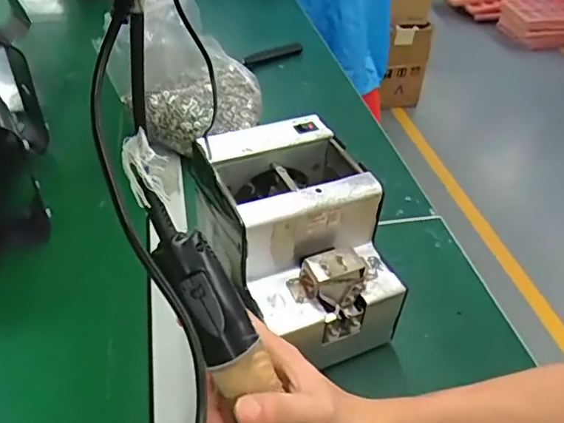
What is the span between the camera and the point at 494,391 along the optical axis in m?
0.392

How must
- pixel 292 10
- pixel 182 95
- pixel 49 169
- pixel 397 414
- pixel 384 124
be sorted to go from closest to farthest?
pixel 397 414 < pixel 182 95 < pixel 49 169 < pixel 292 10 < pixel 384 124

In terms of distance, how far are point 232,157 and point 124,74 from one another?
238 millimetres

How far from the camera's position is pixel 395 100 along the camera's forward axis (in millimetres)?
2226

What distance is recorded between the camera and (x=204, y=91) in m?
0.660

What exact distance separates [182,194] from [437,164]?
4.668 ft

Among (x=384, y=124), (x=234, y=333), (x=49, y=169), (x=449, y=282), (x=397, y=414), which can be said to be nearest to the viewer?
(x=234, y=333)

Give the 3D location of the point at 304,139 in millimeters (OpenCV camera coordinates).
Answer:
(21, -65, 467)

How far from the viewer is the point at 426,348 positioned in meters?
0.484

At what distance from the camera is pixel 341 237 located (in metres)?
0.437

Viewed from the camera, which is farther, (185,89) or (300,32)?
(300,32)

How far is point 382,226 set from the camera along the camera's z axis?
59.5 cm

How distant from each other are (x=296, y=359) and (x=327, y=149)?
0.659 ft

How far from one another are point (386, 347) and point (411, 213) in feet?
0.658

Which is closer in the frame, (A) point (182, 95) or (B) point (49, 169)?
(A) point (182, 95)

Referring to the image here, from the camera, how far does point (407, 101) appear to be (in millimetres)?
2259

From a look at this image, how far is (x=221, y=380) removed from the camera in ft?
1.067

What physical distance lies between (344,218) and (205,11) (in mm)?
1119

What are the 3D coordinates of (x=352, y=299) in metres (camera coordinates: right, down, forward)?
(0.057, 0.071, 0.421)

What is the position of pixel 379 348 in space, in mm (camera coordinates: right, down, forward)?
(89, 125, 476)

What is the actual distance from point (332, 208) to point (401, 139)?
1.626 meters

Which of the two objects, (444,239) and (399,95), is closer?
(444,239)

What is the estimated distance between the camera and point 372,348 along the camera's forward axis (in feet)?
1.551
